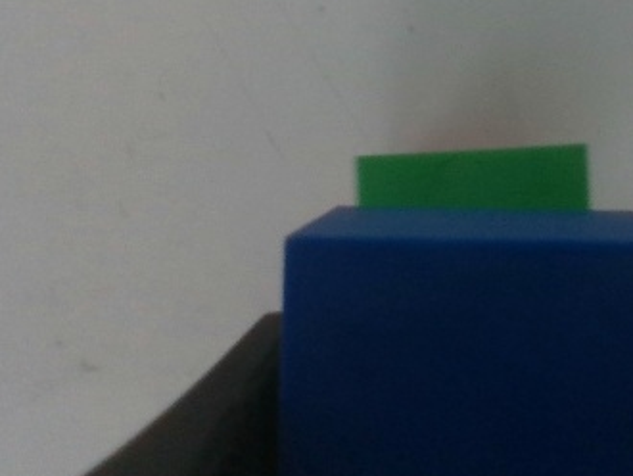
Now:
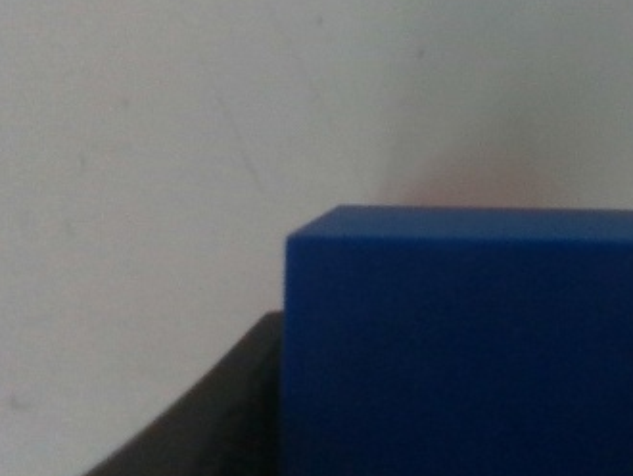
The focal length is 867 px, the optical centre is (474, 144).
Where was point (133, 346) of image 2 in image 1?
[186, 306]
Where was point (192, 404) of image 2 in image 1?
on the gripper
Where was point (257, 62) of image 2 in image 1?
[270, 50]
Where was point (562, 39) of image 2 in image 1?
[532, 5]
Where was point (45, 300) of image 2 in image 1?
[106, 273]
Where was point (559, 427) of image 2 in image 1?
moved
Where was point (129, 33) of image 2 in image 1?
[157, 36]
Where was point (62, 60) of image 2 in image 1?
[101, 65]
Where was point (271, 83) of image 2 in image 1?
[283, 67]
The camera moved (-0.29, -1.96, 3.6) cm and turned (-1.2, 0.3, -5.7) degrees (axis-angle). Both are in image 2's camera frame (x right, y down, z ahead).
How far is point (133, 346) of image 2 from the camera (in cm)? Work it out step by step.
Match in image 1: (186, 306)
Lens distortion: small
Corrected for the turn = (186, 306) rotated by (1.2, -0.3, 5.7) degrees = (168, 258)
Parallax in y = 258 - 346 = -88 px
Pixels from centre = 258 - 144 = 114 px
Depth = (focal length * move down - pixels from centre * move ahead) / parallax = (867 * (-1.96) - 114 * 3.6) / (-88) = (-1699.32 - 410.4) / (-88) = -2109.72 / (-88) = 24.0 cm
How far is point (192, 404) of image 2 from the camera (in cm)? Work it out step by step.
Match in image 1: it moves with the camera, so can't triangulate
Estimated depth: about 9.0 cm
